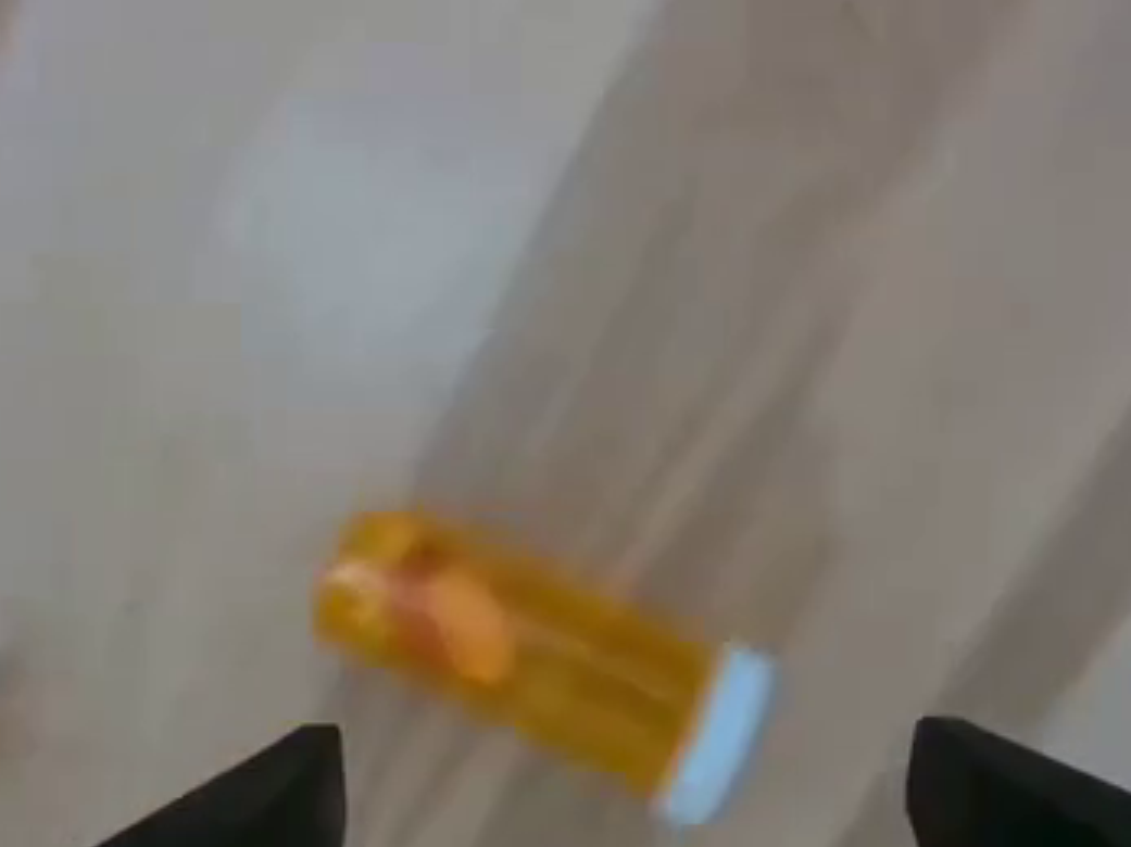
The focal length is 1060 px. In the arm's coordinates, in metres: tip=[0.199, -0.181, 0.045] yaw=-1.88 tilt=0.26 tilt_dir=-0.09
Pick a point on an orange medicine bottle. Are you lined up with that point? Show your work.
Orange medicine bottle: at (539, 659)
Going straight down, the gripper lands at: (621, 688)
Error right in the image ≈ -0.012 m
Error up in the image ≈ 0.005 m
Image right, in the arm's axes = (cos(yaw), sin(yaw)) = (cos(-1.88), sin(-1.88)) = (-0.304, -0.953)
Image up, in the arm's axes = (-sin(yaw), cos(yaw)) = (0.953, -0.304)
Move = error right × image right + error up × image up = -0.012 × (-0.304, -0.953) + 0.005 × (0.953, -0.304) = (0.008, 0.010) m
Target = tip + move = (0.199, -0.181) + (0.008, 0.010) = (0.207, -0.171) m
Distance to move = √(0.008² + 0.010²) = 0.013 m
Lined up (within 0.02 m)? 0.013 < 0.02, so yes
